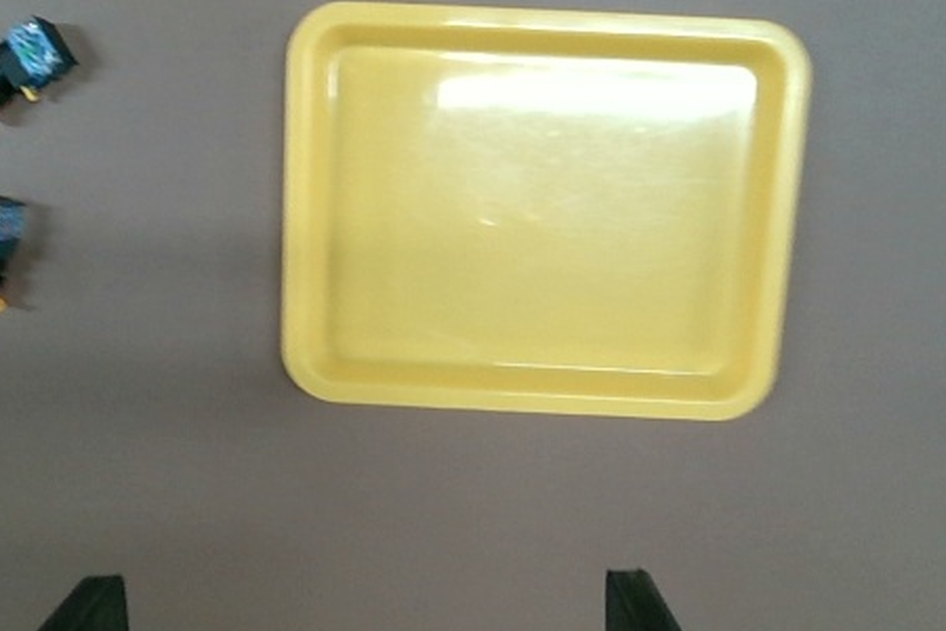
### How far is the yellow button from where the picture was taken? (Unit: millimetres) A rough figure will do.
It's 527mm away.

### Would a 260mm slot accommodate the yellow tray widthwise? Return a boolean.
false

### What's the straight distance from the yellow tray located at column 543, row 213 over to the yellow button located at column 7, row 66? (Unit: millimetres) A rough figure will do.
Around 368mm.

